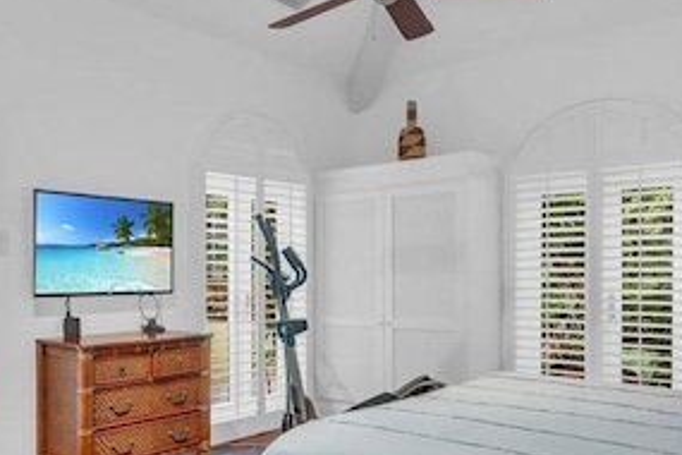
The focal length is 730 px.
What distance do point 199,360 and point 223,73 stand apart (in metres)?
2.07

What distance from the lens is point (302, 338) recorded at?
5728 millimetres

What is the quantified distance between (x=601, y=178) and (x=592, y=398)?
224 cm

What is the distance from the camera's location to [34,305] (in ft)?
12.8

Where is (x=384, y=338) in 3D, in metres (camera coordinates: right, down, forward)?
(0.30, 0.84, 5.44)

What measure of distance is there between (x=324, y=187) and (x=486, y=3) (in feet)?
5.70

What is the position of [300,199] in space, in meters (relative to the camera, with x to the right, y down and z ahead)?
(-0.34, -0.20, 5.72)

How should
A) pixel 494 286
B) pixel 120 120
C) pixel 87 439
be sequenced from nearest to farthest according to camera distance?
1. pixel 87 439
2. pixel 120 120
3. pixel 494 286

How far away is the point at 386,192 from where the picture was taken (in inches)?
216

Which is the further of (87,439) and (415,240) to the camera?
(415,240)

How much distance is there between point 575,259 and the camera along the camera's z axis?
5.09 metres

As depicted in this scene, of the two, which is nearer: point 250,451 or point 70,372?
point 70,372

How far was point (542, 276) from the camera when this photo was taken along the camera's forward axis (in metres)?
5.19

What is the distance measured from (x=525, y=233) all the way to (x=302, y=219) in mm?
1636

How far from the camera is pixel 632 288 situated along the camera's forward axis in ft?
15.8

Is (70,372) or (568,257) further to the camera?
(568,257)

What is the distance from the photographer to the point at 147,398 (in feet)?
12.9

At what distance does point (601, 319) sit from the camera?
4.94 metres

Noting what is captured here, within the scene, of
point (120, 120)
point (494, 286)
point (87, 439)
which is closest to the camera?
point (87, 439)

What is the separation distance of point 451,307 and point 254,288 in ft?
4.56

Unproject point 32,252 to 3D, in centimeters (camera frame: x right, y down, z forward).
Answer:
(-172, 14, 386)

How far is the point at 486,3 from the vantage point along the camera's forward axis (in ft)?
17.2

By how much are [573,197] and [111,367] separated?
324 cm
